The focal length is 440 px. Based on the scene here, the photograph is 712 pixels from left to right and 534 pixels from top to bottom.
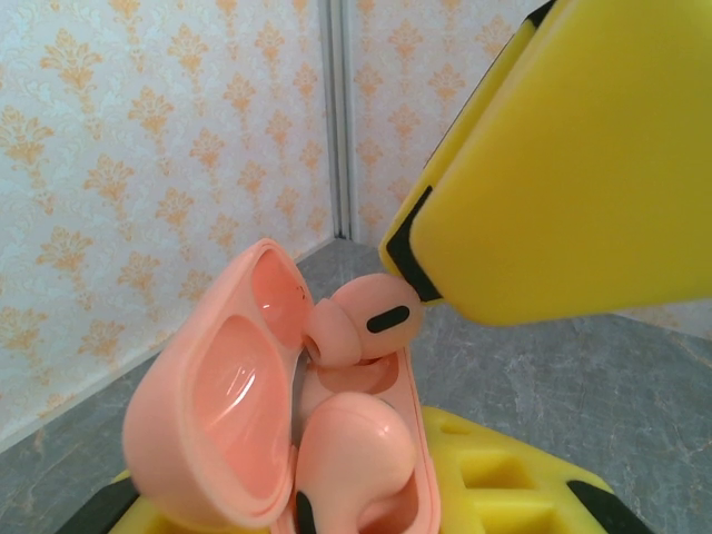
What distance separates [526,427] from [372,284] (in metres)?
0.438

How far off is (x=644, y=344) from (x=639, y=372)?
0.059 metres

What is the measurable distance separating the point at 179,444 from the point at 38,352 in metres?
0.554

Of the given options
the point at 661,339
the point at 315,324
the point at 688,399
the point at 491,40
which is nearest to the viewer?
the point at 315,324

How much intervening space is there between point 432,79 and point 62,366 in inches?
25.34

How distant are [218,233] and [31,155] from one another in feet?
0.854

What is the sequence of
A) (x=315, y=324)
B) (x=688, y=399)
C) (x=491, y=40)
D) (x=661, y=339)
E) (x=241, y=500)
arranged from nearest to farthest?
(x=241, y=500) → (x=315, y=324) → (x=688, y=399) → (x=661, y=339) → (x=491, y=40)

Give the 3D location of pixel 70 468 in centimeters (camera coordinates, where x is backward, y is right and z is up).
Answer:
(-42.4, -27.4, -19.7)

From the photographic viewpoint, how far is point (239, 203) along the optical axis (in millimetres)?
676

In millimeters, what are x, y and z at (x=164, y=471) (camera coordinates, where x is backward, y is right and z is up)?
(-49, -21, -23)

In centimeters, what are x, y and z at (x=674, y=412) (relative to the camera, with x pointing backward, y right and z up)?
(-45.6, 34.1, -15.2)

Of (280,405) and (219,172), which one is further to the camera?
(219,172)

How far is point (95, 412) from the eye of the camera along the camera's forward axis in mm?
487

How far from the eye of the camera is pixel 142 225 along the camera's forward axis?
55.3cm

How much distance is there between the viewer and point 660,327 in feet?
1.892

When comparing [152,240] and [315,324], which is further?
[152,240]

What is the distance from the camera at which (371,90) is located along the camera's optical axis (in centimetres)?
74.6

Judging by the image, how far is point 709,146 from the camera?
3.4cm

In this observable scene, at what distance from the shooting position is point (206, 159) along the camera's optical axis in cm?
60.6

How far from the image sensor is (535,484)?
6.4 cm

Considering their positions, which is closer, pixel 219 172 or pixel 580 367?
pixel 580 367

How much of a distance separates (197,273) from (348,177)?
344 millimetres

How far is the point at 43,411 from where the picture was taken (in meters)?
0.503
